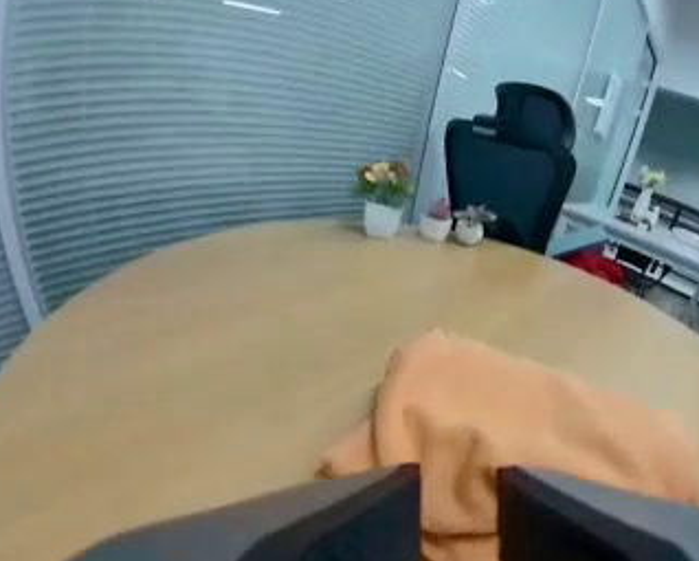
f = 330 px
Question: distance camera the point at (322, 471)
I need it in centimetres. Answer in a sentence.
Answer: The camera sees the point at (322, 471) at a depth of 21 cm.

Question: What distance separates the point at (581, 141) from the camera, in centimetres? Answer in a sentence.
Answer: The distance between the lens and the point at (581, 141) is 173 cm.

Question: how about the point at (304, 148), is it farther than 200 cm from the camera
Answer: No

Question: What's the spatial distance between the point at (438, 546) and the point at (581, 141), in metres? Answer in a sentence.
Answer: From the point at (438, 546) to the point at (581, 141) it is 2.38 m.

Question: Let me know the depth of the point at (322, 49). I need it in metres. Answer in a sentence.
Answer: The point at (322, 49) has a depth from the camera of 0.76 m.

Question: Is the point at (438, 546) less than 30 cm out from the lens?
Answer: Yes

